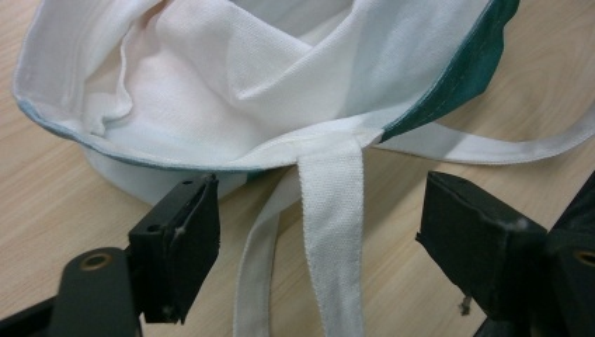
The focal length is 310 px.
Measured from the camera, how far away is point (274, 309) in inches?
5.95

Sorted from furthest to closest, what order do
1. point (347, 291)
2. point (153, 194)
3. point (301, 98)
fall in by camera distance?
point (153, 194) > point (301, 98) > point (347, 291)

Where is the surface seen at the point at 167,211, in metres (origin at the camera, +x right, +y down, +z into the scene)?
(-0.032, 0.010, 0.074)

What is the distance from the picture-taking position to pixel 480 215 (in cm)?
7.2

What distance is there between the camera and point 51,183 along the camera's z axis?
171 millimetres

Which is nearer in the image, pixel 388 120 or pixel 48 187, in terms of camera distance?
pixel 388 120

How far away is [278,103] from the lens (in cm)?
14.4

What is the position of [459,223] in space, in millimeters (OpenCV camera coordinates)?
(43, 14, 80)

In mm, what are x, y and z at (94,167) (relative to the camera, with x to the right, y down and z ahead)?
(-117, -1, 175)

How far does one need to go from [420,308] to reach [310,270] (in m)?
0.085

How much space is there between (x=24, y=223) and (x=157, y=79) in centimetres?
10.4

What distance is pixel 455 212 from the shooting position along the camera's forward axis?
8.1 centimetres

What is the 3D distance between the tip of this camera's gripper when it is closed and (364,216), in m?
0.069

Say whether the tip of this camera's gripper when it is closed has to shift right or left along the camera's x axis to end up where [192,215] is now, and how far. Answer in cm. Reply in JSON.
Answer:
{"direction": "left", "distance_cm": 3.6}

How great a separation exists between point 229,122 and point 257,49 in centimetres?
4.6

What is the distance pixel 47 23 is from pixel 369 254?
189 mm

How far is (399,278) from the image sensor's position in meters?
0.161

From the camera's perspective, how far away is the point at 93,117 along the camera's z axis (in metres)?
0.152

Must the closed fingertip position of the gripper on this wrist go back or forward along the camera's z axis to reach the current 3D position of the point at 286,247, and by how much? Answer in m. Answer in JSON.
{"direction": "forward", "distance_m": 0.050}

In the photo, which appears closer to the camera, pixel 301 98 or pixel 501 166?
pixel 301 98

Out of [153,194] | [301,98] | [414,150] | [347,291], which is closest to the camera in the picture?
[347,291]

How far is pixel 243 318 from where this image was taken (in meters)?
0.145

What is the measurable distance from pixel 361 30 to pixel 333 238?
90 mm

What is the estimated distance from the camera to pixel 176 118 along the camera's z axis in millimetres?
166

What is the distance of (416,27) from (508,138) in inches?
4.18

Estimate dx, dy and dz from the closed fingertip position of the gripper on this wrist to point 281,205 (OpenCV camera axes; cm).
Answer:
(-1.8, 1.2, 5.1)

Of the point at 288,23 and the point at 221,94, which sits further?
the point at 288,23
